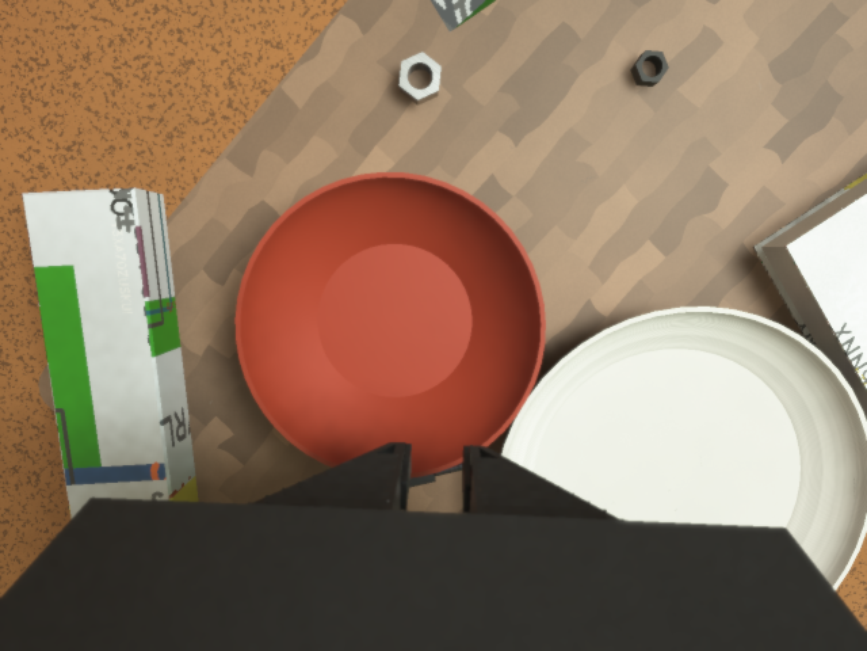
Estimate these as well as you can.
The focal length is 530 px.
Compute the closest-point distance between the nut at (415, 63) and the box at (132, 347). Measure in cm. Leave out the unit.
8.7

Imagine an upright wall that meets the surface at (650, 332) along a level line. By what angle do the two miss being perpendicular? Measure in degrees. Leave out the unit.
38

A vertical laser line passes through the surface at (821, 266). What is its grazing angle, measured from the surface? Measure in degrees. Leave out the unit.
90

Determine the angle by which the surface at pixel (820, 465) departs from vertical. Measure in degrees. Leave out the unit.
56

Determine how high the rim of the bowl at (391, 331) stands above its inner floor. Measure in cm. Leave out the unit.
2.3

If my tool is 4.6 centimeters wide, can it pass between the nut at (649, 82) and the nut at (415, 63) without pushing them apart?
yes

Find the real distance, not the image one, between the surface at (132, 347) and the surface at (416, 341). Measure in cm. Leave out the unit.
9.1

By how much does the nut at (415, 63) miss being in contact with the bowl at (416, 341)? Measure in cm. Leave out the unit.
3.1

